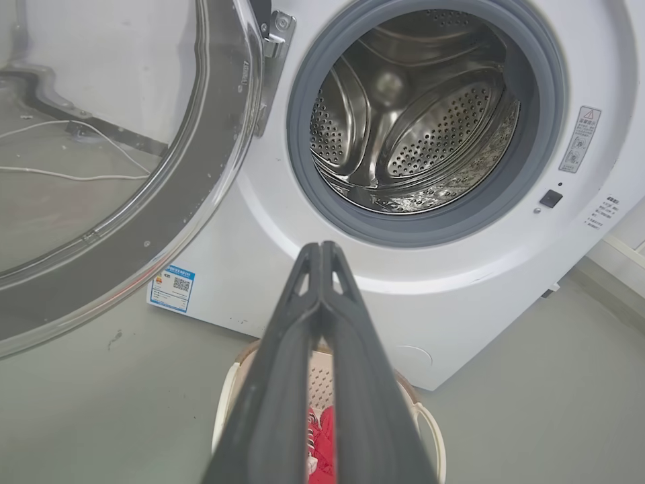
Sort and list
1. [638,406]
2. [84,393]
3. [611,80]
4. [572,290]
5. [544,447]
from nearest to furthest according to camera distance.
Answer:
[611,80], [84,393], [544,447], [638,406], [572,290]

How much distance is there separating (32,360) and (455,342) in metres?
0.71

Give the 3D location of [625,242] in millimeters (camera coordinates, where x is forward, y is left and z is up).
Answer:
(1504, -1443, -3)

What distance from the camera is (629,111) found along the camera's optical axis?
36.1 cm

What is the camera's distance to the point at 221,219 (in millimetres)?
490

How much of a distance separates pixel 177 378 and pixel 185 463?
0.14 meters

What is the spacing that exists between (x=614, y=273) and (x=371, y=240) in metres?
1.74

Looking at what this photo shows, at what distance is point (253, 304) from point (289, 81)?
375 millimetres

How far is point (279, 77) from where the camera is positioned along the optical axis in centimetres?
39.0

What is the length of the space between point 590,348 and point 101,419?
4.675 feet

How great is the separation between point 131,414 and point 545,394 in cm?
97.5

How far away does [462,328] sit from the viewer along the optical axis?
584 millimetres

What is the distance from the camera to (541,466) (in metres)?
0.70

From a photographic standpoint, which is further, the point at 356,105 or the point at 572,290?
the point at 572,290

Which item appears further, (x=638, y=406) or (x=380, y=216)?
(x=638, y=406)

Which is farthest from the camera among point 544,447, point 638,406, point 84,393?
point 638,406

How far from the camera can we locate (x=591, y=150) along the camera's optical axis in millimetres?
404

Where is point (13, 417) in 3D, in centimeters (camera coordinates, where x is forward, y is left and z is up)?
(44.9, 43.3, -24.6)

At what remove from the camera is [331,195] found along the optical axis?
489 millimetres

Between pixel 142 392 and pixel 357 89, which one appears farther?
pixel 357 89

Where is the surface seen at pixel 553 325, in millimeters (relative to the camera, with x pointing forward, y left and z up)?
(1152, -820, -296)

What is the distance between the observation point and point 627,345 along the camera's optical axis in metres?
1.23

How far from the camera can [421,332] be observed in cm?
59.9
